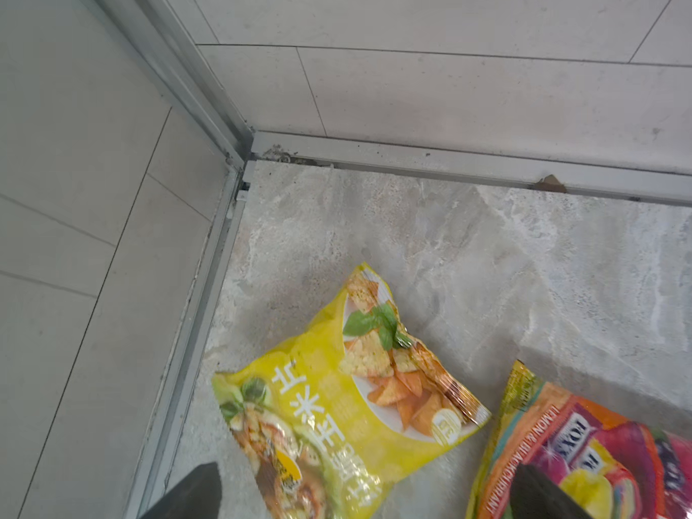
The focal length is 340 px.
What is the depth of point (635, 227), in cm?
23.7
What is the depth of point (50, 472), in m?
0.228
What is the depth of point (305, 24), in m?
0.225
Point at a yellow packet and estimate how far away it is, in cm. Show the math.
Location: (348, 406)
Opposite edges: (257, 484), (426, 348)
Span in the image = sqrt((426 - 257)^2 + (484 - 348)^2) = 217 px
Physical span ≈ 12.6 cm
Depth = focal length * physical span / span in the image = 340 * 12.6 / 217 = 19.7 cm
